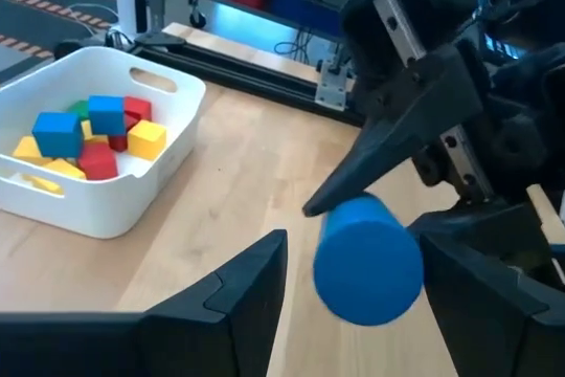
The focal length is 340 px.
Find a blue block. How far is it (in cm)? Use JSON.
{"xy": [58, 127], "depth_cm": 29.8}
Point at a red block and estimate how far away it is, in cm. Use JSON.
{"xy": [96, 161], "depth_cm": 32.4}
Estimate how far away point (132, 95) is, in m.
0.407
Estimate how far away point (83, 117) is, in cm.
33.7
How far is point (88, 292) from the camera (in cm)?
27.1
